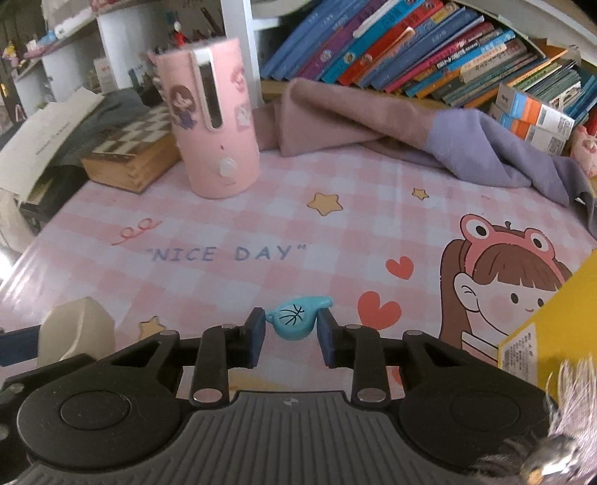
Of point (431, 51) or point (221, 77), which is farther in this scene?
point (431, 51)

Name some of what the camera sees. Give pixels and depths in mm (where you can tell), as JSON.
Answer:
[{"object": "yellow box", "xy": [552, 321]}, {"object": "blue whistle", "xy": [295, 319], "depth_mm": 141}]

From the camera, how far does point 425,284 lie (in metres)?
0.209

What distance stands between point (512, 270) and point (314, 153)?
0.270m

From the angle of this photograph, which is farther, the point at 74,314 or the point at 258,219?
the point at 258,219

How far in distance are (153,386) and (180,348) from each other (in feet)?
0.101

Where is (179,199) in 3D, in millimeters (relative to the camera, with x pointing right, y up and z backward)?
(-127, 57, -301)

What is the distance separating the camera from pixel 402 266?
0.222m

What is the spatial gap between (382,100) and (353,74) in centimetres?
14.1

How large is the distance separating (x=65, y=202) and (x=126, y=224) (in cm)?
18.9

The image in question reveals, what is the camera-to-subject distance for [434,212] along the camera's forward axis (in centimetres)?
26.3

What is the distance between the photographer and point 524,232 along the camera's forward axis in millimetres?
237

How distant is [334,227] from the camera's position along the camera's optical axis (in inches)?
10.07

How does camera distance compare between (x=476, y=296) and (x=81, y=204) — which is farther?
(x=81, y=204)

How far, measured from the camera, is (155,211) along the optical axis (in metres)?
0.291

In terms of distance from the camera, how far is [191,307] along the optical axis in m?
0.210

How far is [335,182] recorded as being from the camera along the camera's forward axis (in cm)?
30.0

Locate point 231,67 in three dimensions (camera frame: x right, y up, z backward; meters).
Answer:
(-0.050, 0.157, -0.201)
